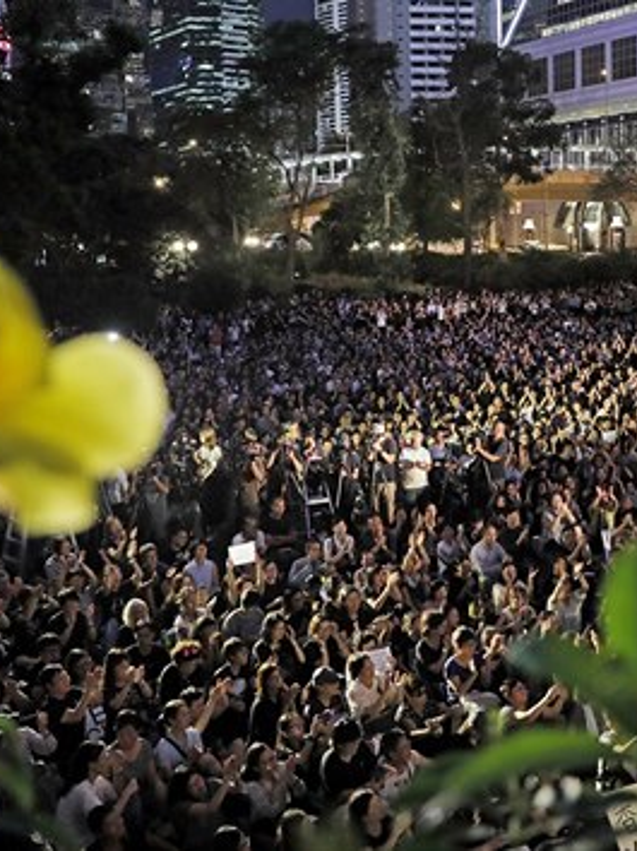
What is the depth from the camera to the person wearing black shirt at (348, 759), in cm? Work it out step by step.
Opposite edges: (346, 718), (346, 797)
Real size across the line of sight ≈ 37.1 cm
Size in the image = 797 − 718 = 79 px
Focal length ≈ 1330 px
Depth = focal length × real size ÷ size in the image = 1330 × 37.1 ÷ 79 = 624.6 cm
